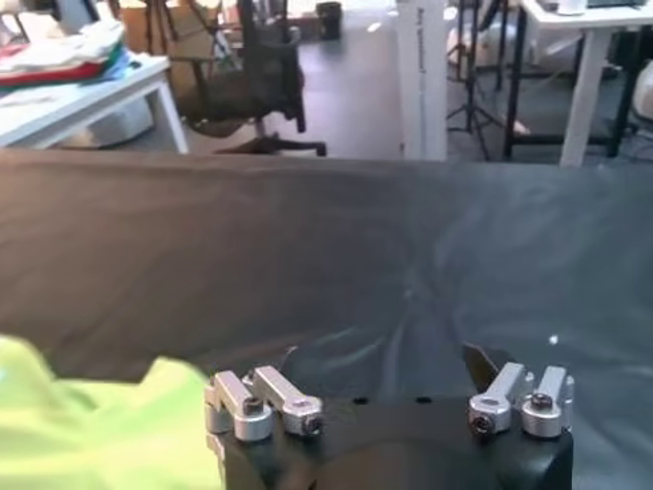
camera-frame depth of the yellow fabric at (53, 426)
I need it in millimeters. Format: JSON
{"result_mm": 270}
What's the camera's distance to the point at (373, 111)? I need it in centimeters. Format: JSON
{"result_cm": 291.6}
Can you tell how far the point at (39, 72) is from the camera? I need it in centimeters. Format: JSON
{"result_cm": 103.9}
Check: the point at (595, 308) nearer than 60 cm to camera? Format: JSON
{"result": true}
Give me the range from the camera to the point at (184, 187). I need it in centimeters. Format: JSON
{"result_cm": 56.2}
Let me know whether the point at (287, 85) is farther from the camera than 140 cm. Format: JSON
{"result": true}
